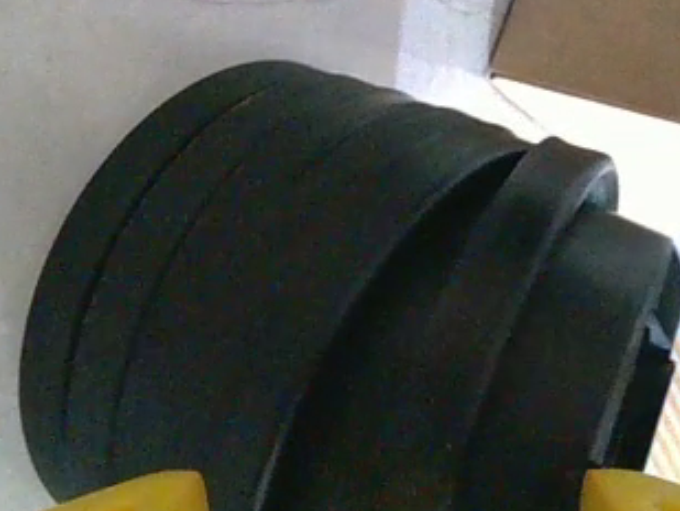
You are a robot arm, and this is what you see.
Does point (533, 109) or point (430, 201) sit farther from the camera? I think point (533, 109).
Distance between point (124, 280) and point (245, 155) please It's about 2.3 cm.
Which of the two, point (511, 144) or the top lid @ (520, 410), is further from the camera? The farther one is point (511, 144).
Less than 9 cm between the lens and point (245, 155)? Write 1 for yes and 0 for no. 0
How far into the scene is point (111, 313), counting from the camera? It's roughly 11.7 cm from the lens.
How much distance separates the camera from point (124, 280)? It's 11.7 cm away.
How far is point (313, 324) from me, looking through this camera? Approximately 10.2 cm.
